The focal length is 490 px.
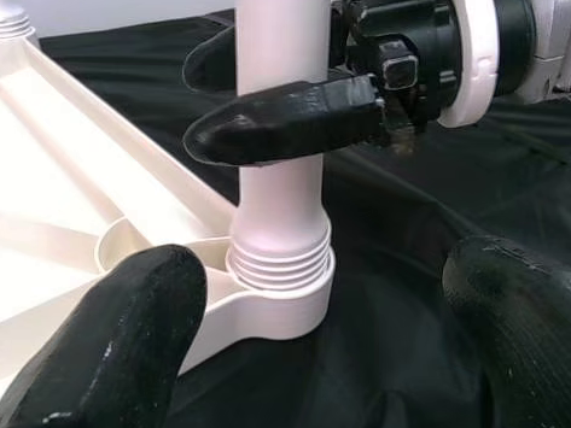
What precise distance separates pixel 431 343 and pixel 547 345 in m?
0.17

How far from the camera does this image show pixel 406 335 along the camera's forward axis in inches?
9.24

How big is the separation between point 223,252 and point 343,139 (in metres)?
0.10

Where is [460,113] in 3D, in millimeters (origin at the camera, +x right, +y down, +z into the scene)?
(66, -38, 186)

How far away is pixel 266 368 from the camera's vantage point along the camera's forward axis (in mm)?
219

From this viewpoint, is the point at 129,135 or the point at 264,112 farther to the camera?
the point at 129,135

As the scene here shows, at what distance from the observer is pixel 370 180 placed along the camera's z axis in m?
0.35

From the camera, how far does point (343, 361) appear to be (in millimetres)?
223

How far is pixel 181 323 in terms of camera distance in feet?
0.28

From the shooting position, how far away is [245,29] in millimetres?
161

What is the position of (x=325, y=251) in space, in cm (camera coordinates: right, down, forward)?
(1.8, 1.7, 22.4)

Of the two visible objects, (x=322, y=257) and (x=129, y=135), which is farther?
(x=129, y=135)

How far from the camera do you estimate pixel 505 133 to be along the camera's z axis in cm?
43.1

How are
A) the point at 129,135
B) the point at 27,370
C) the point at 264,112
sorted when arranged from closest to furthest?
the point at 27,370 < the point at 264,112 < the point at 129,135

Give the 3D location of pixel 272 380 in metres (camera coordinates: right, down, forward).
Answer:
(-0.006, 0.074, 0.215)

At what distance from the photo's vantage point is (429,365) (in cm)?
22.1

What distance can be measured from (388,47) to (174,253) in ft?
0.37

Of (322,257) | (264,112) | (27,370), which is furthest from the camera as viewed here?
(322,257)

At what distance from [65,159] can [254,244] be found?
0.17 meters

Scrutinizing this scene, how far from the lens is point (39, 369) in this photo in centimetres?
6.0

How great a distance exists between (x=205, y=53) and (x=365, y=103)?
0.09 meters

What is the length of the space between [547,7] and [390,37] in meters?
0.06
